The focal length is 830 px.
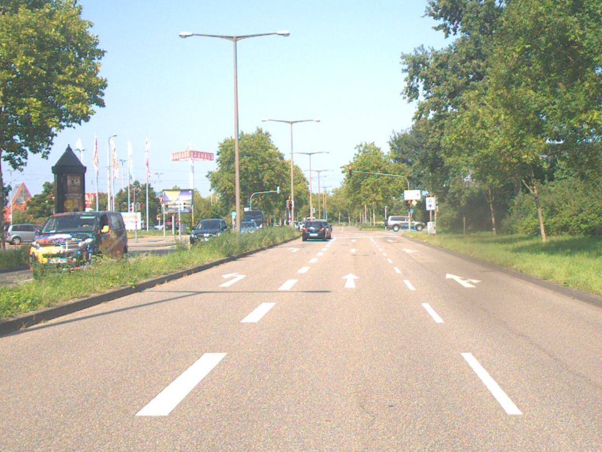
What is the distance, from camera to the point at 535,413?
6.46m

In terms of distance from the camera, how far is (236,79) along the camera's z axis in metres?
40.3

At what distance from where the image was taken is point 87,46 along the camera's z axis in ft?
116

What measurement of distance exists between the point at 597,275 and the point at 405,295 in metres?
4.26

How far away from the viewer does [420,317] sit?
42.8ft

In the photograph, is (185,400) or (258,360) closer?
(185,400)

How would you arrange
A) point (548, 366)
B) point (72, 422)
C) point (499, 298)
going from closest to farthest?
point (72, 422), point (548, 366), point (499, 298)

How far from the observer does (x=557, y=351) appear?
9521mm

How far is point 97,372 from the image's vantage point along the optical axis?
8542 millimetres

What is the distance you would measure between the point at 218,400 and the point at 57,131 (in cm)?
2881

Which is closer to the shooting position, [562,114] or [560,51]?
[562,114]

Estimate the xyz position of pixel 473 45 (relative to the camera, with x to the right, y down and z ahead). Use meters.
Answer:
(11.95, -11.90, 56.32)

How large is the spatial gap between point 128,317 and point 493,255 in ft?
57.0

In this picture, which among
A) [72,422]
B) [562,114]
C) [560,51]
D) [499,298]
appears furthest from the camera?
[560,51]

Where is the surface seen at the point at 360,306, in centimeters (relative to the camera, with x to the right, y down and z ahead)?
(107, 139, 1491)

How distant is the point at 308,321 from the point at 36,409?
6204 millimetres

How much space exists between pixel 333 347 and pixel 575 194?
126 ft

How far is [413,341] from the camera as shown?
34.6 feet

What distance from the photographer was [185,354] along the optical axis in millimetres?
9525

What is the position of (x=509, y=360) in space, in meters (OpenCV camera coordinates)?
(2.30, 1.42, 8.99)

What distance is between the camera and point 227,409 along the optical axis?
22.3 feet

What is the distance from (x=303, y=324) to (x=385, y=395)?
5168 mm
